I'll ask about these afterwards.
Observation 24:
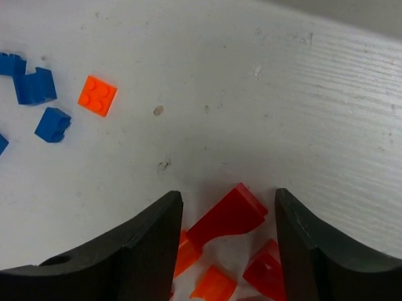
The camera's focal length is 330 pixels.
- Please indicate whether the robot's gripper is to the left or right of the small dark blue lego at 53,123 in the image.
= right
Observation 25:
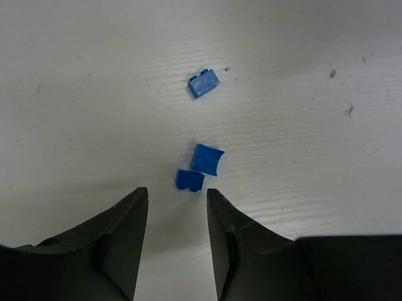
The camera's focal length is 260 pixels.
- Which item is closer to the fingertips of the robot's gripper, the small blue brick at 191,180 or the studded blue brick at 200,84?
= small blue brick
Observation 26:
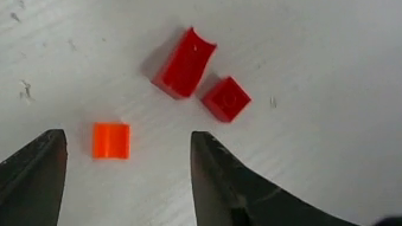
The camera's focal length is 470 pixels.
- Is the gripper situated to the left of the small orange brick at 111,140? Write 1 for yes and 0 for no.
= 0
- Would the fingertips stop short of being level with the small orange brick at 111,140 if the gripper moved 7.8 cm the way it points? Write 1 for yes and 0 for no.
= 0
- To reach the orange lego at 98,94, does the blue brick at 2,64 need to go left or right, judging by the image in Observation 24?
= right
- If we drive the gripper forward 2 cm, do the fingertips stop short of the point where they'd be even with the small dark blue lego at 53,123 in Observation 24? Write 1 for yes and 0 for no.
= 1
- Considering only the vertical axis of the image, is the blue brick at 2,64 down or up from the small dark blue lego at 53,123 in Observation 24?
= up
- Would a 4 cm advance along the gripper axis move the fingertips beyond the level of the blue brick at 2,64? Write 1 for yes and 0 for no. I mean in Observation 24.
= 0
